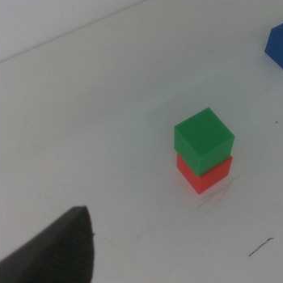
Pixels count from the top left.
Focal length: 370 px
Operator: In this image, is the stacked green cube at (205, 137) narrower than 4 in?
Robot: Yes.
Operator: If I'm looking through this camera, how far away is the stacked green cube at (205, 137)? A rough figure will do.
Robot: Roughly 41 cm.
